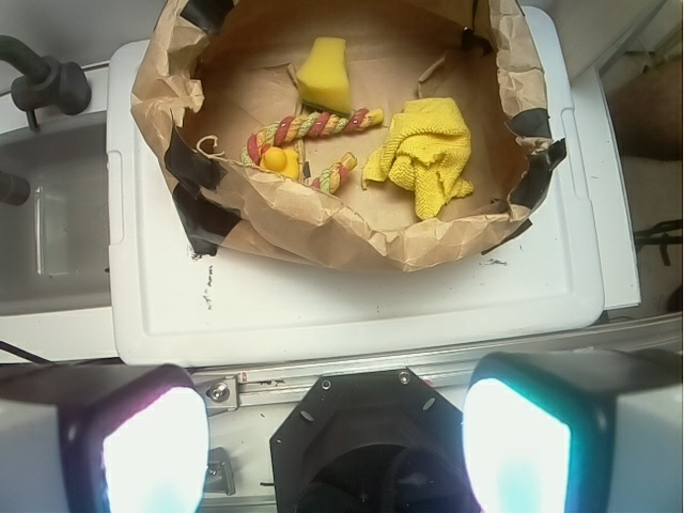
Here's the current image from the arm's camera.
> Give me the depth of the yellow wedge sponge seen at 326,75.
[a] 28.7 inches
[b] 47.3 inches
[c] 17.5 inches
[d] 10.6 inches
d
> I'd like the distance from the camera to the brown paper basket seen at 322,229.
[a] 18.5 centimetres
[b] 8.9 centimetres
a
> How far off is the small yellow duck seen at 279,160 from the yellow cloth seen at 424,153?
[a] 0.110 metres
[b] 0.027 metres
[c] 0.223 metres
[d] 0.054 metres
a
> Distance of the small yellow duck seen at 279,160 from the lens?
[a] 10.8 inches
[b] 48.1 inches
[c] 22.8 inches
a
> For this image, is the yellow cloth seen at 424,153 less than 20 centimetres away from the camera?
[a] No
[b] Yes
a
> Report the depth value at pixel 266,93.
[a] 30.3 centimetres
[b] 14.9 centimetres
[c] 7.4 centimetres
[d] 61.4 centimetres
a
